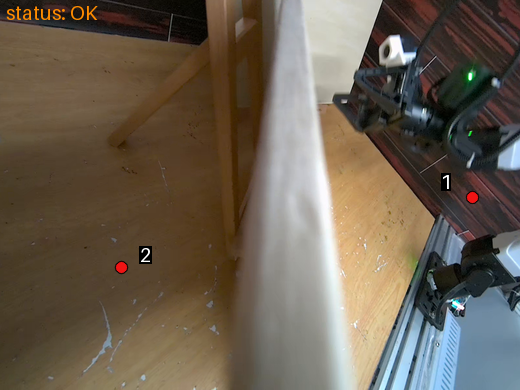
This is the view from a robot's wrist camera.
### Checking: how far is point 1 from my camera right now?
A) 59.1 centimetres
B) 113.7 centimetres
A) 59.1 centimetres

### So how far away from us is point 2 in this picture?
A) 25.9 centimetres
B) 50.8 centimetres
A) 25.9 centimetres

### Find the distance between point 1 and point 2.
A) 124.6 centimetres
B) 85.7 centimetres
B) 85.7 centimetres

